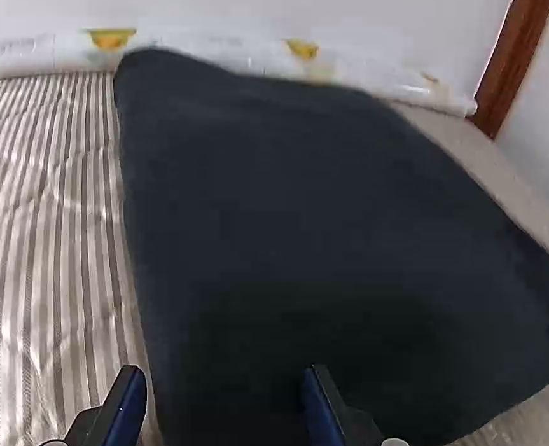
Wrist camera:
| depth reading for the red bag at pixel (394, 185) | Not in the image. |
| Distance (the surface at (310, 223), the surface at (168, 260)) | 6.5 cm. |
